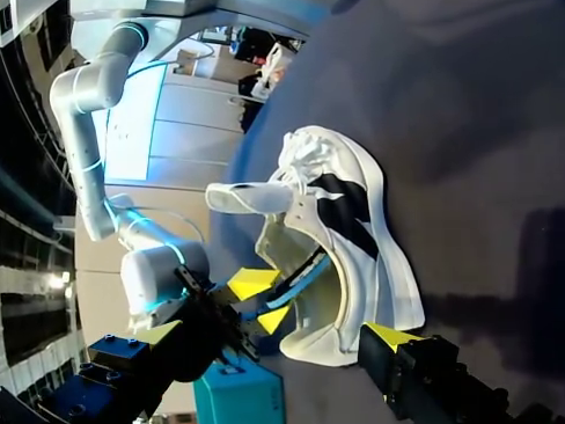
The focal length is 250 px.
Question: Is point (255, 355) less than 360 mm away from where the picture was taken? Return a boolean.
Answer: true

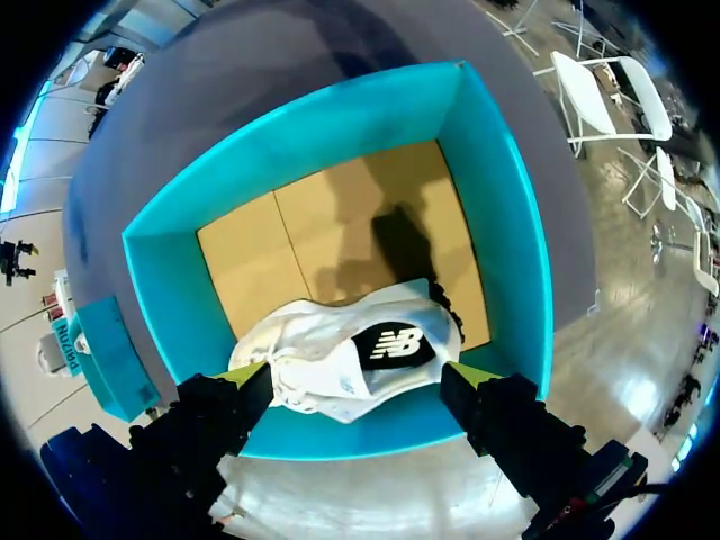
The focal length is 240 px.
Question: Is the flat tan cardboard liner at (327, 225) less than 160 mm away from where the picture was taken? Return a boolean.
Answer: false

